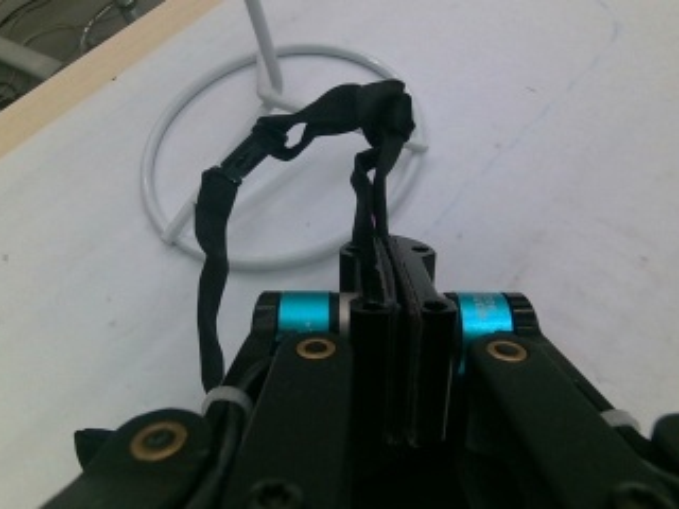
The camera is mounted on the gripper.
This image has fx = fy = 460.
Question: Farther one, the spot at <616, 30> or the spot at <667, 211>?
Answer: the spot at <616, 30>

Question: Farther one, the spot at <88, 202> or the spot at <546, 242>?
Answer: the spot at <88, 202>

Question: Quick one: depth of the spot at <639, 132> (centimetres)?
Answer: 19.8 centimetres

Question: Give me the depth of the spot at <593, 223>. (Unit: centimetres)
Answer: 18.1 centimetres

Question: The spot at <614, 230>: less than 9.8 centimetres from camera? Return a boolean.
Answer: false

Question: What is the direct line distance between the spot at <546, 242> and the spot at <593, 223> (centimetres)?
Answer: 2.0 centimetres

